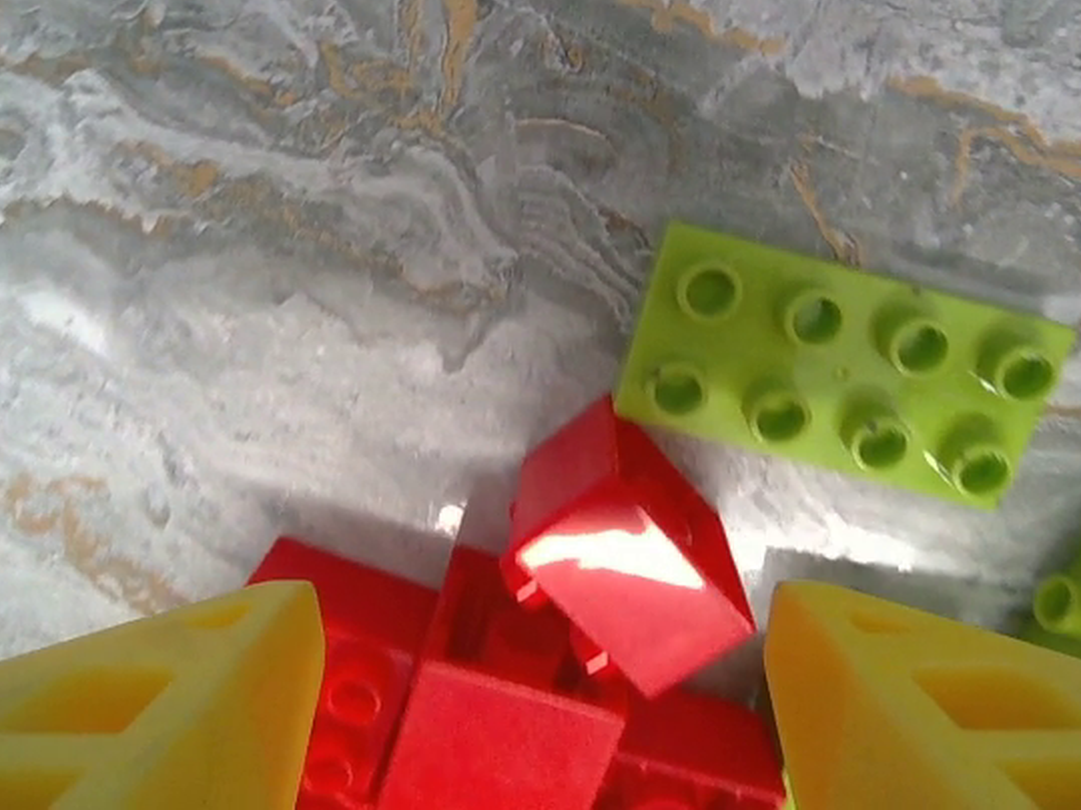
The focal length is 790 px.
Q1. how wide is the lime green brick, more than 8 centimeters? Yes or no?
A1. No.

Q2. How far is the lime green brick from where the picture was taken in cm?
A2. 11.9

Q3. How far does the marble table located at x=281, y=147 lie from the point of view of this shot in cm?
A3. 12.6

Q4. If you measured straight from the lime green brick located at x=845, y=367 to the marble table with a ruler, what would you get in cm?
A4. 9.5

Q5. length the lime green brick please
[cm]
A5. 6.4

